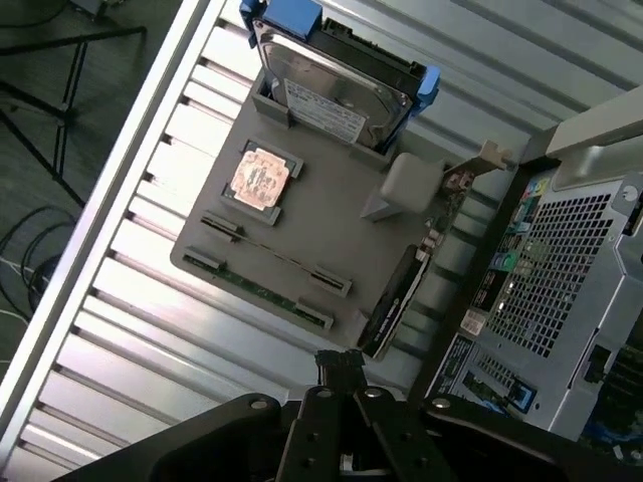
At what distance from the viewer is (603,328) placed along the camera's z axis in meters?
0.21

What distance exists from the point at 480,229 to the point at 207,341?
0.918 feet

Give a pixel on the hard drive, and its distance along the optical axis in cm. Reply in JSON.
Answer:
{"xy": [337, 84], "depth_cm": 23.5}

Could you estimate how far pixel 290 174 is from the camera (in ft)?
1.15

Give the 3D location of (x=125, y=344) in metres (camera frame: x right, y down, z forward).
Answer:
(-0.184, 0.094, 0.371)

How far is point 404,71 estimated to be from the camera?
215mm

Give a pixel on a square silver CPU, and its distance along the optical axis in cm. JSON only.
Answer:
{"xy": [262, 176], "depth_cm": 34.8}

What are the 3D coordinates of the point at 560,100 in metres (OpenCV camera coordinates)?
(0.230, -0.139, 0.376)

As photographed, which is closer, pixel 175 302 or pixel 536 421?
pixel 536 421

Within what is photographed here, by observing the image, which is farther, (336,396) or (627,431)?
(627,431)

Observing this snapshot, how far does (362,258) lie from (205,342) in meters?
0.17

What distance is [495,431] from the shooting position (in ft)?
0.29

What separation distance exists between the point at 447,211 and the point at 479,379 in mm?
134

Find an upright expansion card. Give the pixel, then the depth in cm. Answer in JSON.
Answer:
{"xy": [397, 302], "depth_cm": 29.4}

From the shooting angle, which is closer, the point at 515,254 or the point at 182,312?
the point at 515,254

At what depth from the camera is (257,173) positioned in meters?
0.35

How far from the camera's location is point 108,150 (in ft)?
3.84

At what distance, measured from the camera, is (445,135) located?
0.37 m

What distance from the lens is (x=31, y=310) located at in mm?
1201

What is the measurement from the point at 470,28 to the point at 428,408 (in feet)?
1.27
